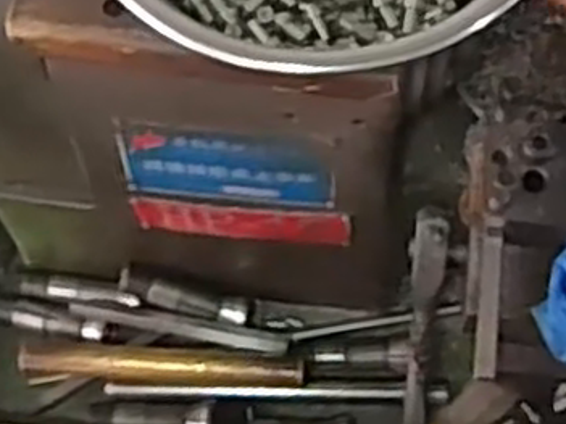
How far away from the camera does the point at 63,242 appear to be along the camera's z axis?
666mm

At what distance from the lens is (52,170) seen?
1.819 feet

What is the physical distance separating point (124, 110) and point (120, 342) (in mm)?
217

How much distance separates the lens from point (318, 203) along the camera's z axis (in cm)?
53.1

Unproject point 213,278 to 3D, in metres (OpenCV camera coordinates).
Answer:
(-0.040, 0.038, 0.647)

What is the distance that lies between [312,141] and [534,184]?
10.4 cm

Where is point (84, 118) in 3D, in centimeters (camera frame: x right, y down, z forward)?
(-8.8, -4.2, 49.6)

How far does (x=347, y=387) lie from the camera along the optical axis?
2.127 ft

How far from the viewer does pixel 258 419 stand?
64.7 cm

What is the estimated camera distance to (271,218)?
21.84 inches

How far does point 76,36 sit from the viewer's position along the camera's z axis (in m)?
0.422

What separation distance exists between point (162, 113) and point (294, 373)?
207 millimetres

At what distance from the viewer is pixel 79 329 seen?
2.162 ft

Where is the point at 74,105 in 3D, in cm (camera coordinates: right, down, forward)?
(-9.1, -4.7, 48.8)

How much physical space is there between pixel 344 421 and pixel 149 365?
0.380ft

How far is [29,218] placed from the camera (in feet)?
2.116

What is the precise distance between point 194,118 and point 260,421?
22.7 centimetres
